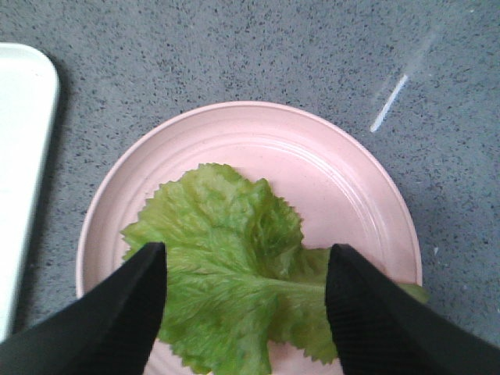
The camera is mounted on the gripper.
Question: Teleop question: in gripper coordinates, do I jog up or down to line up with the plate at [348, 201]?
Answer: Down.

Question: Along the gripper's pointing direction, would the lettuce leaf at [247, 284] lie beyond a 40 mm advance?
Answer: Yep.

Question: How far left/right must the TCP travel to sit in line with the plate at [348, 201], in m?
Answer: 0.066 m right.

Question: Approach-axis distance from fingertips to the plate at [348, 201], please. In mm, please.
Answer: 131 mm.

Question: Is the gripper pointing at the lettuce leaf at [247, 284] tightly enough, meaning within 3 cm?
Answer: Nope.

